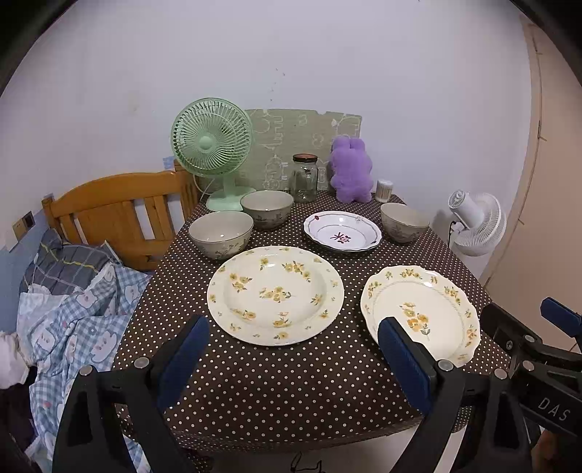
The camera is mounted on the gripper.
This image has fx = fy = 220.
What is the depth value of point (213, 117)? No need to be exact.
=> ~422 millimeters
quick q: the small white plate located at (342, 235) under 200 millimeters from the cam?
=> no
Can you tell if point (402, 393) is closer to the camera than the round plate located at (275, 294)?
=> yes
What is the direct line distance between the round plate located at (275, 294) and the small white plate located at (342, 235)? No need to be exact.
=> ~232 millimeters
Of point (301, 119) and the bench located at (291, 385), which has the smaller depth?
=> the bench located at (291, 385)
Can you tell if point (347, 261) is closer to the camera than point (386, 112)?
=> yes
